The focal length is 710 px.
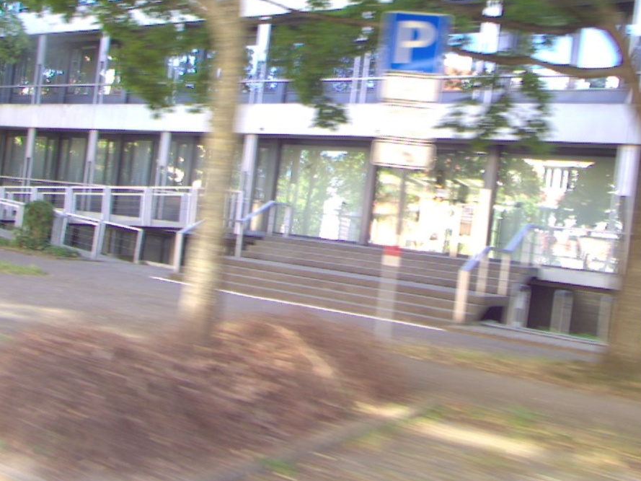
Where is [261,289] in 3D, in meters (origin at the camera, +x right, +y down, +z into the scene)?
(-1.29, 1.05, 15.90)

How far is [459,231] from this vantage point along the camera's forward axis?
18.1 m

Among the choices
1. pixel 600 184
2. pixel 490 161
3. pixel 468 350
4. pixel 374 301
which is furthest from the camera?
pixel 490 161

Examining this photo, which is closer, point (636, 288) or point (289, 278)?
point (636, 288)

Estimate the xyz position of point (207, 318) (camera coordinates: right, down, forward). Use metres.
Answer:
(-0.88, 0.59, 5.65)

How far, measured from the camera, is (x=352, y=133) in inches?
788

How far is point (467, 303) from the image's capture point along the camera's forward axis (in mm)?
13791

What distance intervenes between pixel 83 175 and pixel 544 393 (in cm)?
2456

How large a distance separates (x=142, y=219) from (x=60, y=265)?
6.37 metres

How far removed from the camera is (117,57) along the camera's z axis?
1015 centimetres

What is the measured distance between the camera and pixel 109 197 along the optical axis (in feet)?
74.7

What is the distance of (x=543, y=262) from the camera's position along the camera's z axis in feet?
60.2

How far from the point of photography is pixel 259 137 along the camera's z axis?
2330 cm

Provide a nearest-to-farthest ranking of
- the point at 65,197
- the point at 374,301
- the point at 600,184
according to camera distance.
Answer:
the point at 374,301, the point at 600,184, the point at 65,197

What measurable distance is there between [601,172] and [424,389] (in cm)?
1281

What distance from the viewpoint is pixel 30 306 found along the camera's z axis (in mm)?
10289

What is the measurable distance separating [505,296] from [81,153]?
21.5 meters

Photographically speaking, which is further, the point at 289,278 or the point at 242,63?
the point at 289,278

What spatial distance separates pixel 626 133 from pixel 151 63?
10.8m

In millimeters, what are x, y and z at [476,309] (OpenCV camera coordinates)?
(3020, 1292, 13597)

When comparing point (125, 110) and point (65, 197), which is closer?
point (125, 110)

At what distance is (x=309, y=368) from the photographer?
595 centimetres

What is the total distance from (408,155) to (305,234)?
52.4 feet
